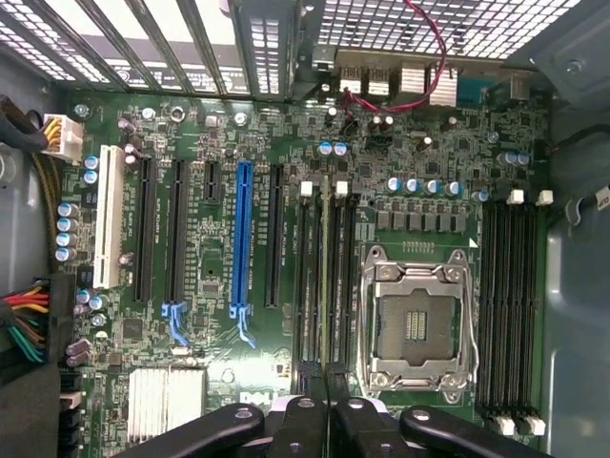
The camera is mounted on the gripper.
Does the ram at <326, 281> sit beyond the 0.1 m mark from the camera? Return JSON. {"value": true}
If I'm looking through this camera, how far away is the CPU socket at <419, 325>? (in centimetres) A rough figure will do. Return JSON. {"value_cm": 25}
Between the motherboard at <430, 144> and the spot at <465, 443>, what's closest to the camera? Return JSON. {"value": "spot at <465, 443>"}
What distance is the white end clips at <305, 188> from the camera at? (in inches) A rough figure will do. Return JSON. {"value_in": 9}
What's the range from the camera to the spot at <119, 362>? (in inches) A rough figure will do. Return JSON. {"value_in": 9}
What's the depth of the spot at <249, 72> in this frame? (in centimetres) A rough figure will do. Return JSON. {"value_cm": 21}
